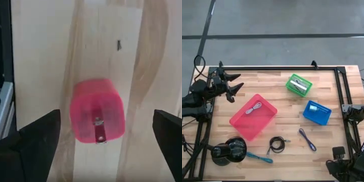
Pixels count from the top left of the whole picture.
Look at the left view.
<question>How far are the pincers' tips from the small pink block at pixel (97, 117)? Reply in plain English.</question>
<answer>1.2 centimetres.</answer>
